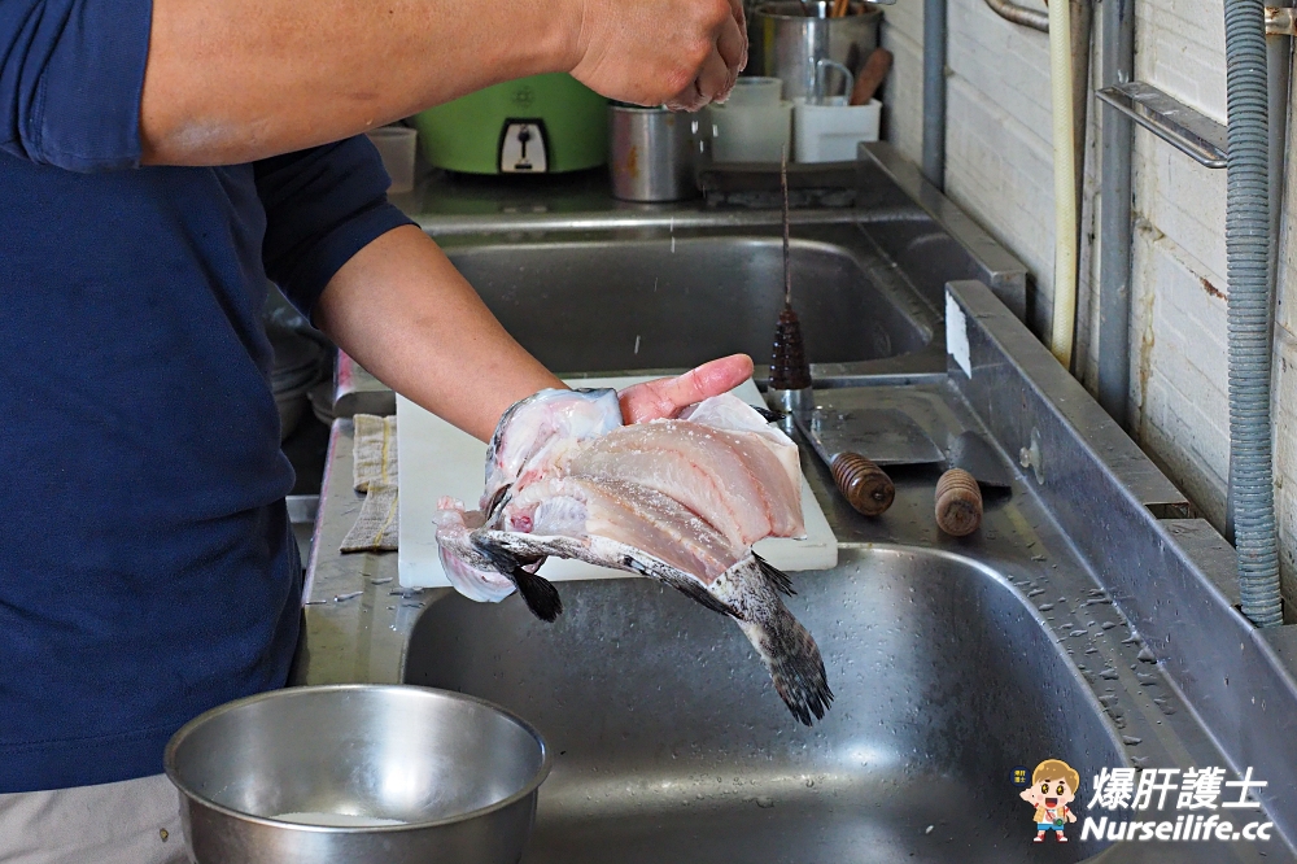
> I'd like the distance from the camera to the stainless steel canister located at (651,153). I need it in cm. Roughly is fine.
approx. 274 cm
> Can you tell how far the green rice cooker is from the camera in cm? Roughly is fine.
approx. 291 cm
> Between the kitchen towel and the stainless steel mixing bowl located at (357,776), what's closest to the camera?
the stainless steel mixing bowl
> Guess how far the fish fillet is from the lens. I need it in cm. Roughly is fine.
approx. 131 cm
> What depth would a depth sensor at the camera report for pixel (580,275) in cm? Roughly is fine.
approx. 260 cm
> In this picture, how far from the camera is pixel (758,593) in cm? Roughly is fine.
approx. 130 cm
